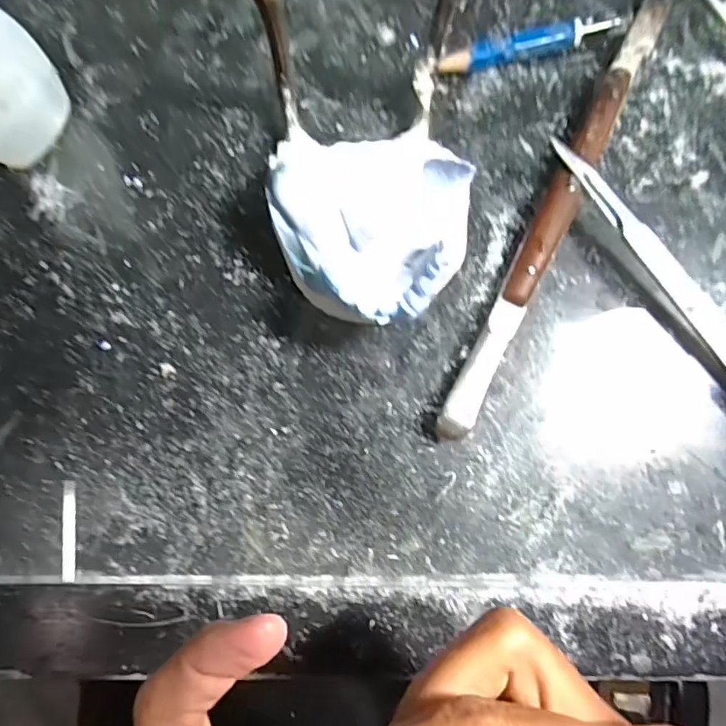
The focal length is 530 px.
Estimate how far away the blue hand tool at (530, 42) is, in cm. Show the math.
Opposite edges: (435, 65), (624, 23)
Actual size across the line of sight ~ 6.5 cm
Size in pixels = sqrt((624 - 435)**2 + (65 - 23)**2) = 194 px
Distance from the camera = focal length * actual size / size in pixels = 530 * 6.5 / 194 = 17.8 cm
